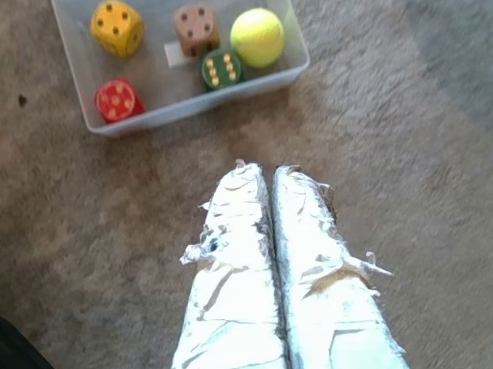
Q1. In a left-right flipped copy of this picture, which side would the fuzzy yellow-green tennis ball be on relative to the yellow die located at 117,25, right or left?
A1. Left

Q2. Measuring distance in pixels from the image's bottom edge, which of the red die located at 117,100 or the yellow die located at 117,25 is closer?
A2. The red die

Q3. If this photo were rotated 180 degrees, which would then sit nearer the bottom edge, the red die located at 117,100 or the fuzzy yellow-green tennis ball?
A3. The fuzzy yellow-green tennis ball

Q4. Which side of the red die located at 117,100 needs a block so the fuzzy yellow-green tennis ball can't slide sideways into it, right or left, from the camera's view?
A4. Right

